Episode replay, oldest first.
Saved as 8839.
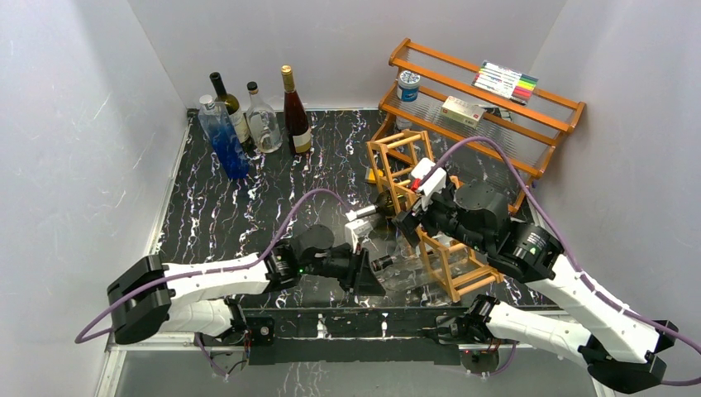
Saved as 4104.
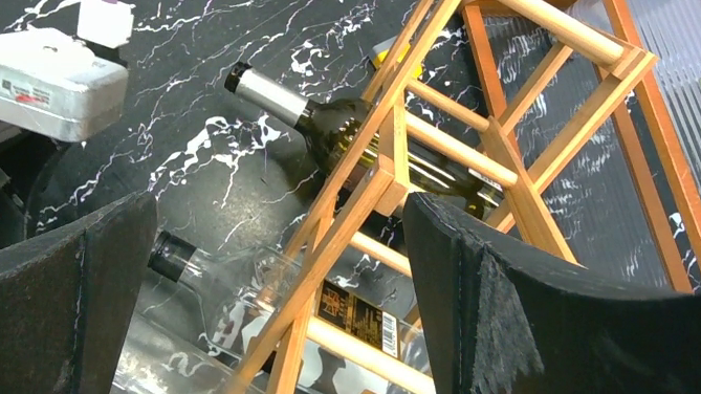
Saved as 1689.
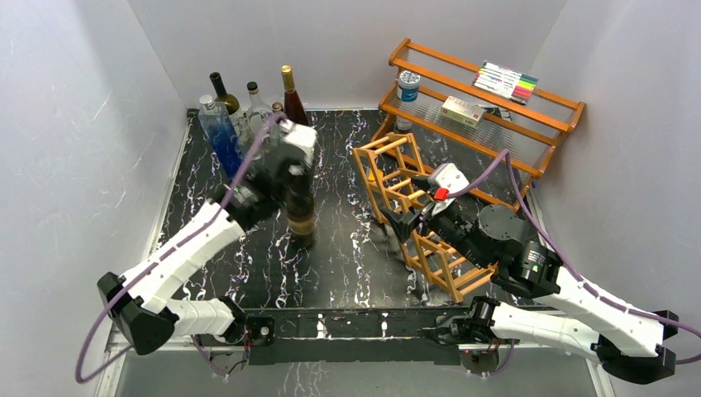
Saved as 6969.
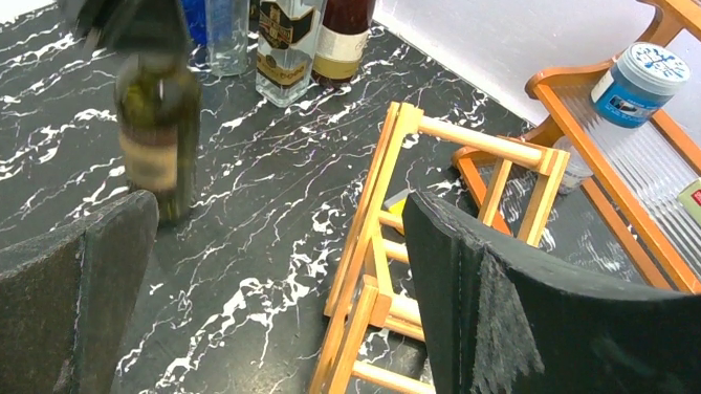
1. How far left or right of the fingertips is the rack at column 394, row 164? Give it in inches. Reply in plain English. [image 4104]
2.1 inches to the right to line up with the rack at column 394, row 164.
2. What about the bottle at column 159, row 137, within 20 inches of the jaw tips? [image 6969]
yep
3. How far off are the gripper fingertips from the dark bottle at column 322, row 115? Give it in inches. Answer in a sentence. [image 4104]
The gap is 9.1 inches.
